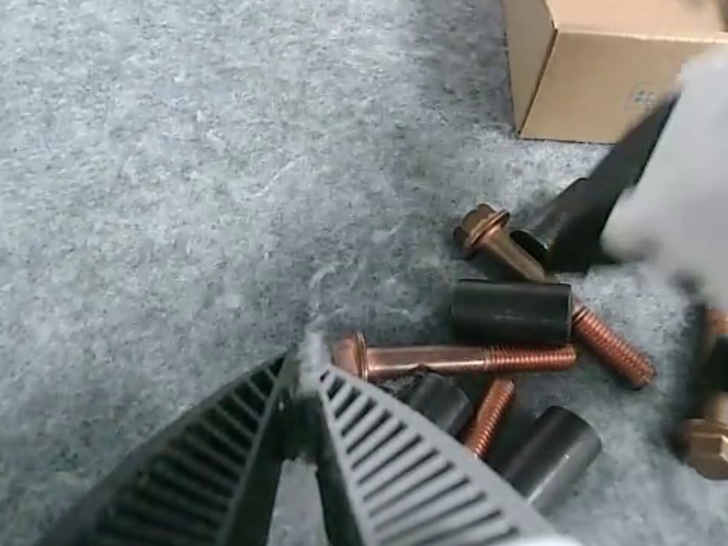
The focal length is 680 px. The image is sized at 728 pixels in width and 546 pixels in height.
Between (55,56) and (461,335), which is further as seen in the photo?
(55,56)

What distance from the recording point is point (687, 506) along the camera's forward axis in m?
0.189

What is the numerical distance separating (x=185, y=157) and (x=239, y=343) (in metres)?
0.080

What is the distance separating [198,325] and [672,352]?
0.147 metres

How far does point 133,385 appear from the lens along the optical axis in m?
0.199

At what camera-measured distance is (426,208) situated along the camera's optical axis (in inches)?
9.42

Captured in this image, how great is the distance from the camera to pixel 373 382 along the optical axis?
19.9cm

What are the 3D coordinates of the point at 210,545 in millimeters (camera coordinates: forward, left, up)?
(83, 19, -33)

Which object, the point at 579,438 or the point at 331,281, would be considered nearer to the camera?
the point at 579,438

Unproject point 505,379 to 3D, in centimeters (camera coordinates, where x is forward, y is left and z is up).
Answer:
(20.3, -4.2, -3.1)

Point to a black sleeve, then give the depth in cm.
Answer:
[509,309], 20.2 cm

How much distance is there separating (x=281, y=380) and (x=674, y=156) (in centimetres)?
7.8

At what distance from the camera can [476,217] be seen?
224 millimetres

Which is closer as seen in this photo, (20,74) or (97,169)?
(97,169)

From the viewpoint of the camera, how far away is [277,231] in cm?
23.1

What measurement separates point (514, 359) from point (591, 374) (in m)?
0.025

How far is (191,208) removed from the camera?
234 mm

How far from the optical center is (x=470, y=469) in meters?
0.096
